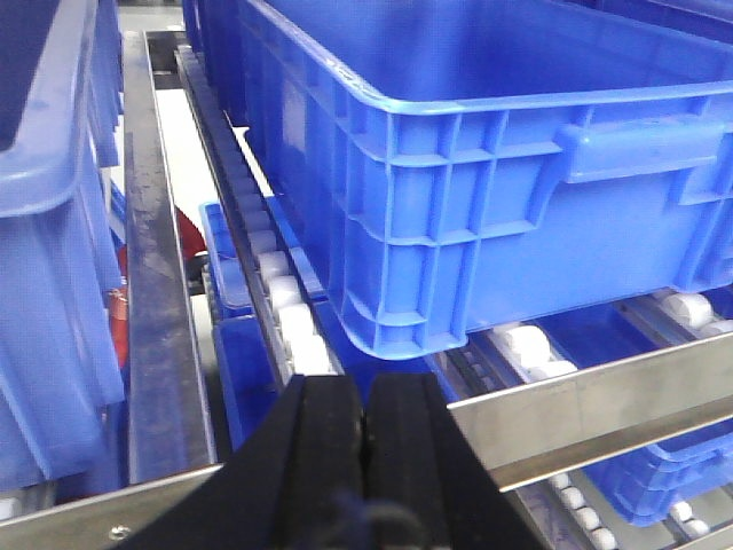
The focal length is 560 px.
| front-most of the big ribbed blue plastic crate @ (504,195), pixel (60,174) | pixel (60,174) |
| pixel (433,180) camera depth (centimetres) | 28.5 |
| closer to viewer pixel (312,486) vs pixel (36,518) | pixel (312,486) |
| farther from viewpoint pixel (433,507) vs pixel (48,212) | pixel (48,212) |
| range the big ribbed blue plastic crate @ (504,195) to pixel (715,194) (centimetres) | 16.7 |
